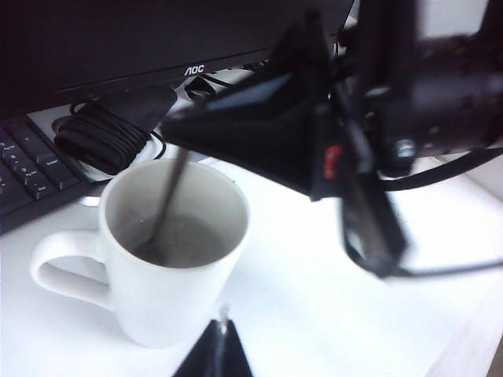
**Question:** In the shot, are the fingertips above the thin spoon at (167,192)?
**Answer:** no

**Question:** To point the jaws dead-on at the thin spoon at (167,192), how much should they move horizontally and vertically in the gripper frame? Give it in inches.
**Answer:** left by 2.0 inches / down by 1.3 inches

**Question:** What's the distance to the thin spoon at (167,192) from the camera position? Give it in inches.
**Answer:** 9.0 inches

